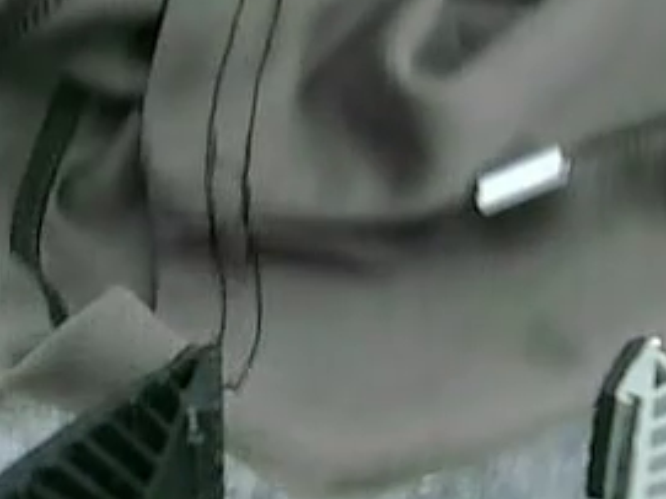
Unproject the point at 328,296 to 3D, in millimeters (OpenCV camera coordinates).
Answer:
(-1, 9, 206)

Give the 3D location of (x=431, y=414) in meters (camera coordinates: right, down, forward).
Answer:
(0.018, 0.030, 0.206)

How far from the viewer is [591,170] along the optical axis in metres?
0.203

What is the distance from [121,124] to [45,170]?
0.017 meters

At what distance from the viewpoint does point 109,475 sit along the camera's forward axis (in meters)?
0.108

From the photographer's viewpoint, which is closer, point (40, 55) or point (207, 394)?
point (207, 394)

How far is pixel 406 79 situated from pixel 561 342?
55 mm

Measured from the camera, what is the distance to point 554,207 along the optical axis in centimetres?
20.4

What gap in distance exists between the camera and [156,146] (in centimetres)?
19.7

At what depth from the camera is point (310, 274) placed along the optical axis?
0.673 ft

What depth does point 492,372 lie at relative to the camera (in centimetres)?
20.5

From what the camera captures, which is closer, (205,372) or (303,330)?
(205,372)

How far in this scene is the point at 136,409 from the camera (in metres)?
0.119

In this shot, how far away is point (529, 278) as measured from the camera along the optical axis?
0.205 meters

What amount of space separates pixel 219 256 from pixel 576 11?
0.253ft

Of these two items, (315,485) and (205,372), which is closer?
(205,372)

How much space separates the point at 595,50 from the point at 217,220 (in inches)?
2.90

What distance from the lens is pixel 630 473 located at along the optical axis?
0.355 feet

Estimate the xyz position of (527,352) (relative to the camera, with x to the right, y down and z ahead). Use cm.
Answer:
(3.5, 1.9, 20.5)

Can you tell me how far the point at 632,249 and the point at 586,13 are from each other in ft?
0.141

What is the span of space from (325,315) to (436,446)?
0.031 m
